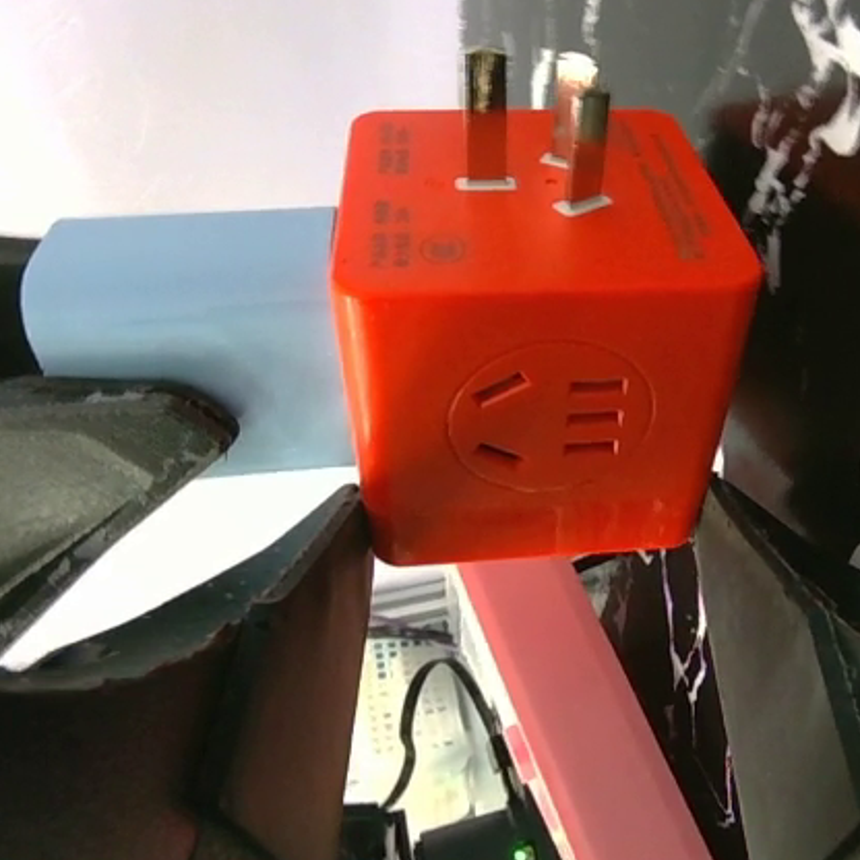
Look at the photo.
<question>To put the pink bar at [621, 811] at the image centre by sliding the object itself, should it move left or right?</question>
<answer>Left.</answer>
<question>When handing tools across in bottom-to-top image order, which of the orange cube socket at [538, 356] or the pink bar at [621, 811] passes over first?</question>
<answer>The pink bar.</answer>
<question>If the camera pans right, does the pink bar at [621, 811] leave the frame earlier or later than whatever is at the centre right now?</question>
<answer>Later.</answer>
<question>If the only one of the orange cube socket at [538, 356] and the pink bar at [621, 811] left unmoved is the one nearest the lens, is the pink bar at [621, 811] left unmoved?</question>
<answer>No.</answer>
